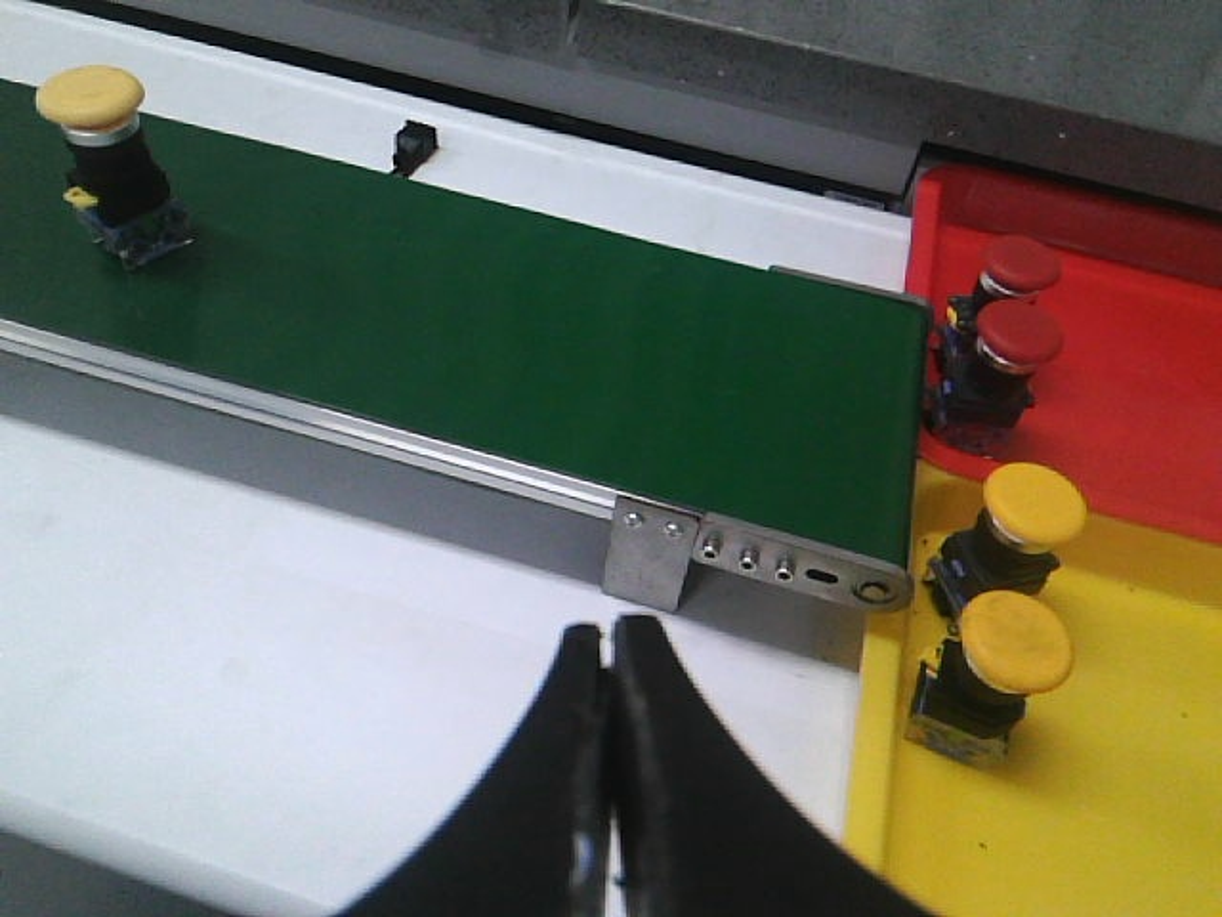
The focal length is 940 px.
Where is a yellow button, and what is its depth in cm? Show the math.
Position in the image: (1016, 640)
Edge pixels: (963, 642), (1070, 642)
Size in pixels = 1070 − 963 = 107 px
Physical size ≈ 3.5 cm
Distance from the camera = focal length × physical size ÷ size in pixels = 940 × 3.5 ÷ 107 = 30.7 cm
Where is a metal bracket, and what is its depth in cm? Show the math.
Position in the image: (652, 533)
Edge pixels: (609, 543), (688, 563)
Size in pixels = √((688 − 609)² + (563 − 543)²) = 81 px
Physical size ≈ 3.3 cm
Distance from the camera = focal length × physical size ÷ size in pixels = 940 × 3.3 ÷ 81 = 38.3 cm
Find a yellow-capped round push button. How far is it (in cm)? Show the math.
Position in the image: (1037, 507)
Edge pixels: (1009, 465), (1061, 543)
Size in pixels = √((1061 − 1009)² + (543 − 465)²) = 94 px
Physical size ≈ 3.5 cm
Distance from the camera = focal length × physical size ÷ size in pixels = 940 × 3.5 ÷ 94 = 35.0 cm
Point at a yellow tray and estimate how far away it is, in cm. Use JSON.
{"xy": [1096, 820], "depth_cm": 35.5}
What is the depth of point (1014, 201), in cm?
56.6
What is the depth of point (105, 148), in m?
0.372
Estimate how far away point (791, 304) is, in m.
0.427
